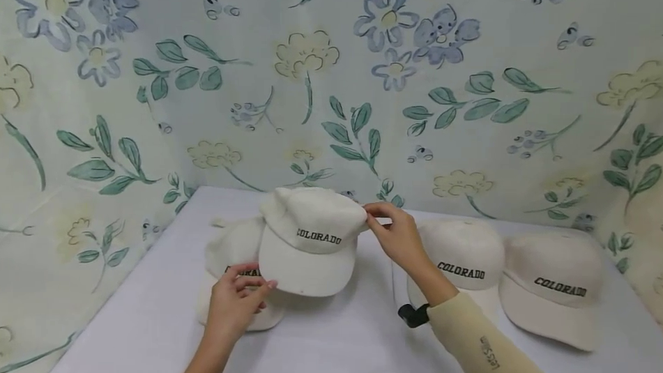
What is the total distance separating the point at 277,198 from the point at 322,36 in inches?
13.14

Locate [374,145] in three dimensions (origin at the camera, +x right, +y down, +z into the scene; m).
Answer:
(0.095, -0.101, 0.721)

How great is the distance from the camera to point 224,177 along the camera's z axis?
831 millimetres

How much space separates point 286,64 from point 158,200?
424 millimetres

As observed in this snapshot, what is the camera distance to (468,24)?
0.52 m

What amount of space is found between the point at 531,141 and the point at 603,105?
0.439 ft

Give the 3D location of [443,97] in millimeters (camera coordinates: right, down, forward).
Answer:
(217, -192, 619)

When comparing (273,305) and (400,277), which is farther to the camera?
(400,277)

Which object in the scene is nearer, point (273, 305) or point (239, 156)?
point (273, 305)

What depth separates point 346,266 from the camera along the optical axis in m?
0.59

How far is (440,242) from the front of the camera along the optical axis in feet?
2.12

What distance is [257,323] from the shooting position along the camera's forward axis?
1.901 feet

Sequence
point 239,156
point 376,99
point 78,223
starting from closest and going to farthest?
point 78,223
point 376,99
point 239,156

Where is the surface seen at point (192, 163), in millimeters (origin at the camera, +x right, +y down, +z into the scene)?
(-340, -63, 797)

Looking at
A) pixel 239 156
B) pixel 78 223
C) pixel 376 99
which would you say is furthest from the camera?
pixel 239 156

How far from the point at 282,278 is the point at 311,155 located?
1.032 feet

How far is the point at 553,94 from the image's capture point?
0.59m

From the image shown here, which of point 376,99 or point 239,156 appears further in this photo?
point 239,156

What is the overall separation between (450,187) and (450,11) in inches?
16.55

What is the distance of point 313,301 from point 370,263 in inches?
5.80

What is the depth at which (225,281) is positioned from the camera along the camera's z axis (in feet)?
1.72

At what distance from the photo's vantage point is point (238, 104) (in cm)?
66.7

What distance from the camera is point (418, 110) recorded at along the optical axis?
2.123 ft
